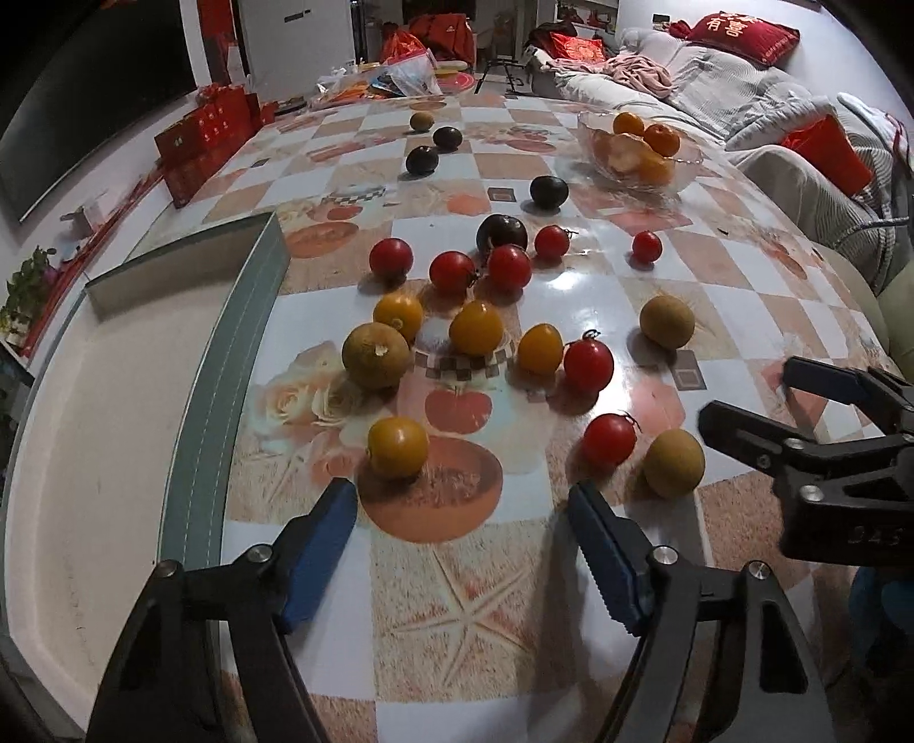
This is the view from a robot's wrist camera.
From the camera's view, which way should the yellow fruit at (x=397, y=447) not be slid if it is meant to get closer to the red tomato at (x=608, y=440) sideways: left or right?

left

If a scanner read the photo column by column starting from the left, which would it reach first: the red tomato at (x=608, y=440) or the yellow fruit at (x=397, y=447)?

the yellow fruit

